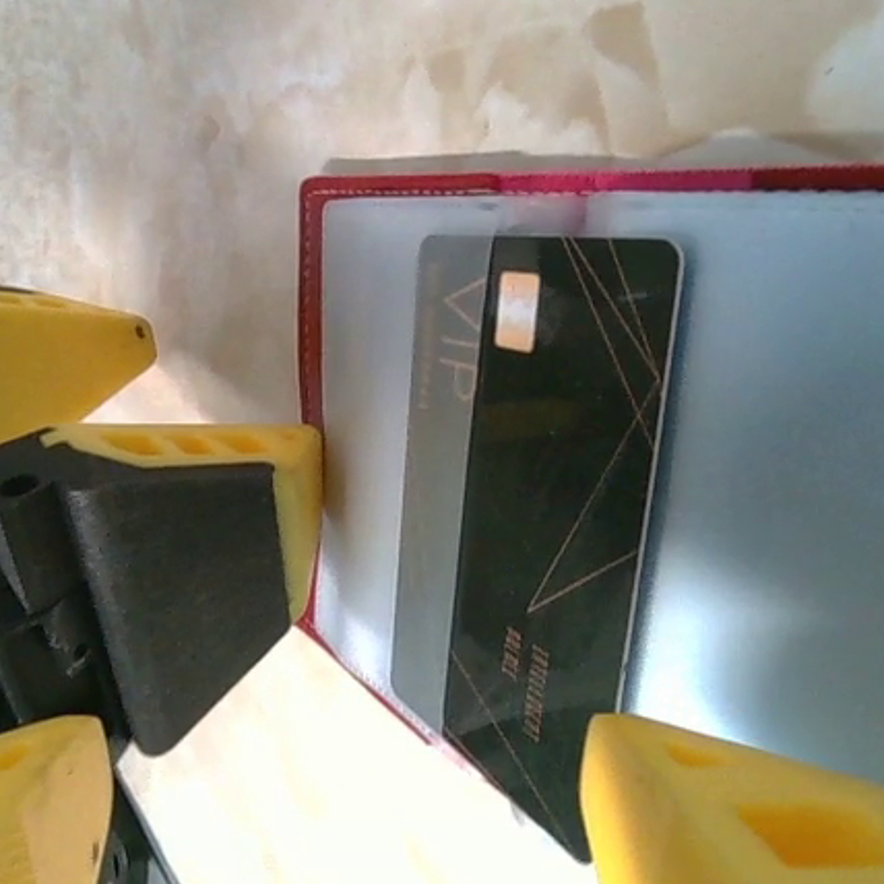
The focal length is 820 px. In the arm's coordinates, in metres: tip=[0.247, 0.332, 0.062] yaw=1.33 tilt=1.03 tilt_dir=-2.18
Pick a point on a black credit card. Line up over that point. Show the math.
Black credit card: at (566, 566)
Going straight down, the gripper lands at: (596, 672)
Gap right in the image ≈ -0.006 m
Gap up in the image ≈ 0.015 m
Image right, in the arm's axes = (cos(yaw), sin(yaw)) = (cos(1.33), sin(1.33)) = (0.238, 0.971)
Image up, in the arm's axes = (-sin(yaw), cos(yaw)) = (-0.971, 0.238)
Move = gap right × image right + gap up × image up = -0.006 × (0.238, 0.971) + 0.015 × (-0.971, 0.238) = (-0.016, -0.002) m
Target = tip + move = (0.247, 0.332) + (-0.016, -0.002) = (0.231, 0.330) m
Length of the move = √((-0.016)² + (-0.002)²) = 0.016 m
Lined up before the move (within 0.02 m)? 0.016 < 0.02, so yes
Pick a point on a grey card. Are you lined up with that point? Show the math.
Grey card: at (426, 500)
Going straight down, the gripper lands at: (596, 672)
Gap right in the image ≈ -0.039 m
Gap up in the image ≈ 0.019 m
Image right, in the arm's axes = (cos(yaw), sin(yaw)) = (cos(1.33), sin(1.33)) = (0.238, 0.971)
Image up, in the arm's axes = (-sin(yaw), cos(yaw)) = (-0.971, 0.238)
Move = gap right × image right + gap up × image up = -0.039 × (0.238, 0.971) + 0.019 × (-0.971, 0.238) = (-0.028, -0.033) m
Target = tip + move = (0.247, 0.332) + (-0.028, -0.033) = (0.219, 0.299) m
Length of the move = √((-0.028)² + (-0.033)²) = 0.043 m
Lined up (within 0.02 m)? 0.043 ≥ 0.02, so no
